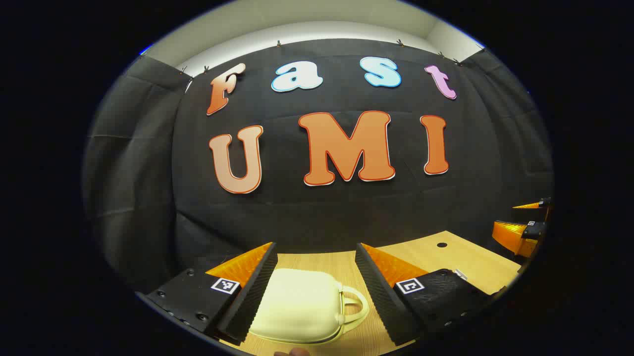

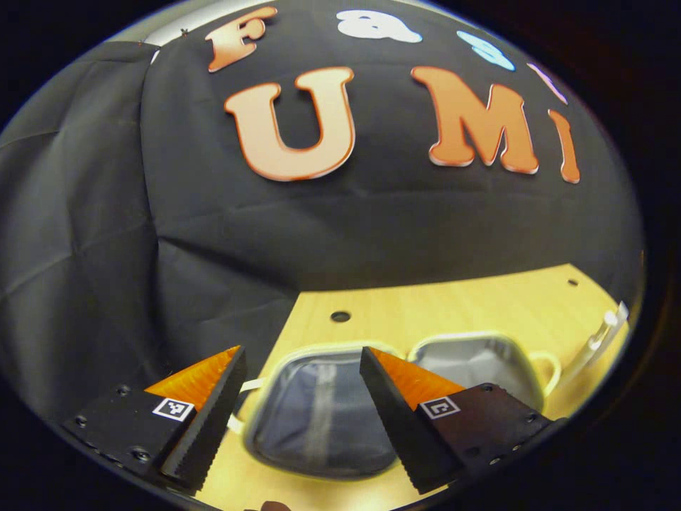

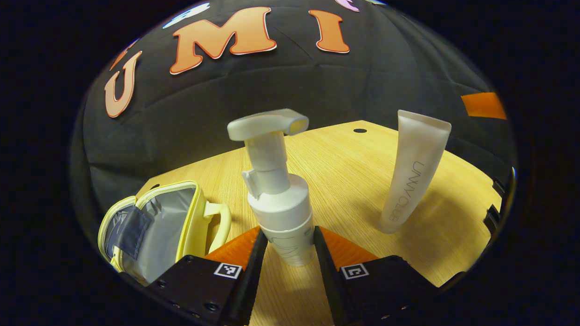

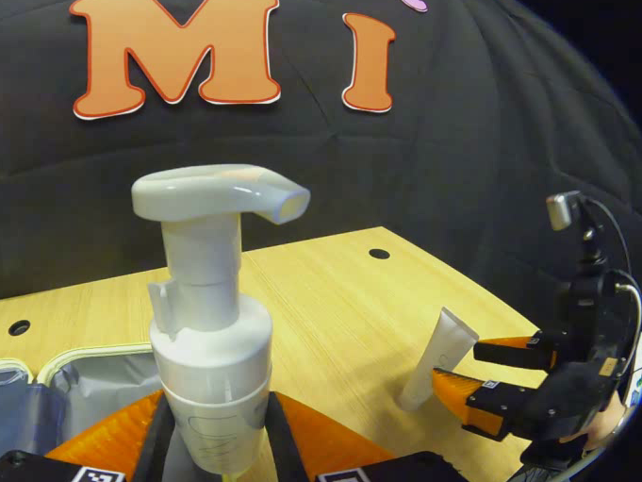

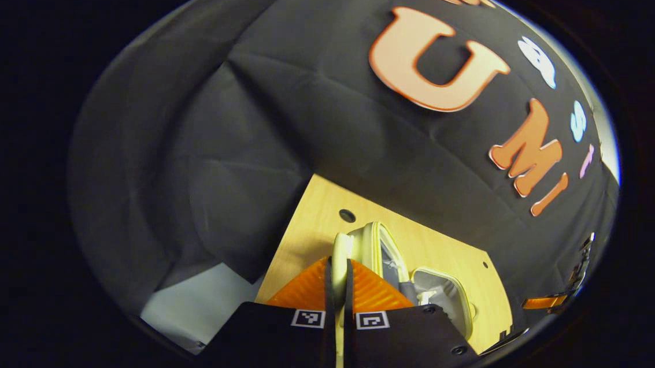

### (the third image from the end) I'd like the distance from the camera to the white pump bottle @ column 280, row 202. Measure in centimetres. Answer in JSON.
{"estimate_cm": 8.9}

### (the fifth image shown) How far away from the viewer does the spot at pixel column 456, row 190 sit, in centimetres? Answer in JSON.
{"estimate_cm": 52.4}

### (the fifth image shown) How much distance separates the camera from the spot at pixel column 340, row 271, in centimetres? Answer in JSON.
{"estimate_cm": 11.2}

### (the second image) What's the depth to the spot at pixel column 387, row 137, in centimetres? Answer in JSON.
{"estimate_cm": 46.8}

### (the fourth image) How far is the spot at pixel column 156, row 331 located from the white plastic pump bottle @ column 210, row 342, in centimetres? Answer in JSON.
{"estimate_cm": 2.0}

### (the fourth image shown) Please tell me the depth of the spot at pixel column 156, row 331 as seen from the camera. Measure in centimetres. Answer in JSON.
{"estimate_cm": 8.6}

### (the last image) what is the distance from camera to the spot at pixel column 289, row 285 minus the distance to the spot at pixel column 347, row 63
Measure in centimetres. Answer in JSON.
{"estimate_cm": -28.8}

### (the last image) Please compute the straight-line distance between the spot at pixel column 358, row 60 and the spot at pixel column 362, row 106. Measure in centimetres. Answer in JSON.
{"estimate_cm": 14.9}

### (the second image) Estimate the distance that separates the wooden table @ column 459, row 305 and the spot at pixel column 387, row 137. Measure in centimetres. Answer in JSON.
{"estimate_cm": 51.8}

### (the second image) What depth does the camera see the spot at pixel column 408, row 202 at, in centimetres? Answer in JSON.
{"estimate_cm": 54.0}

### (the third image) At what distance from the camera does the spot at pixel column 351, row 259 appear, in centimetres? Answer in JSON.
{"estimate_cm": 7.4}

